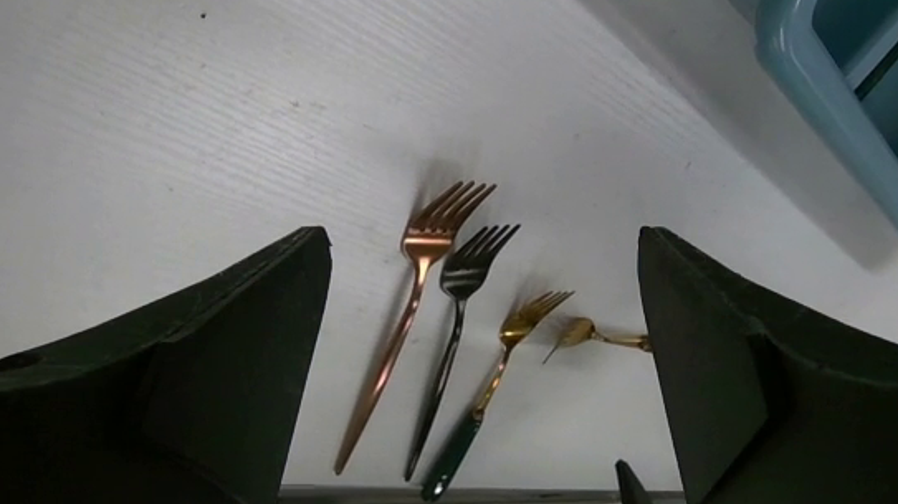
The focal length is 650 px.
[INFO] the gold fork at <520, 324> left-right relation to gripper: right
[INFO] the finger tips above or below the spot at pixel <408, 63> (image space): below
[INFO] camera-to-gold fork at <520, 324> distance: 378 mm
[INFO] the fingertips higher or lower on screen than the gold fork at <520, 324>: higher
